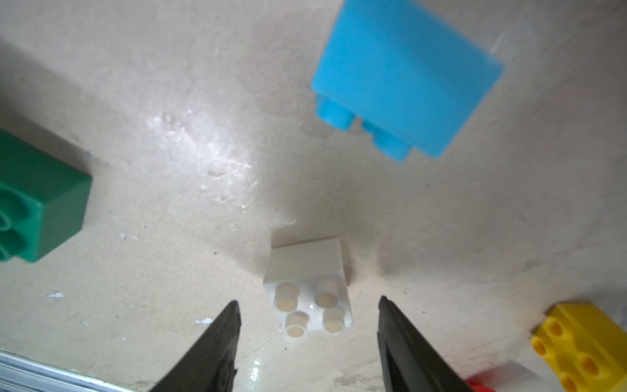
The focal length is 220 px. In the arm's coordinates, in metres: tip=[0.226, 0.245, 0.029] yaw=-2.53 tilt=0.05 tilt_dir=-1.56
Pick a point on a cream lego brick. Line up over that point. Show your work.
Cream lego brick: at (303, 279)
Going straight down, the gripper lands at: (311, 319)
Gap right in the image ≈ -0.004 m
Gap up in the image ≈ 0.022 m
Image right, in the arm's axes = (cos(yaw), sin(yaw)) = (cos(-2.53), sin(-2.53)) = (-0.819, -0.574)
Image up, in the arm's axes = (-sin(yaw), cos(yaw)) = (0.574, -0.819)
Move = gap right * image right + gap up * image up = -0.004 * (-0.819, -0.574) + 0.022 * (0.574, -0.819) = (0.016, -0.016) m
New position = tip + move = (0.226, 0.245) + (0.016, -0.016) = (0.242, 0.229) m
Length of the move = sqrt(0.016^2 + (-0.016)^2) = 0.023 m
Lined up before moving (within 0.02 m)? 0.023 >= 0.02, so no
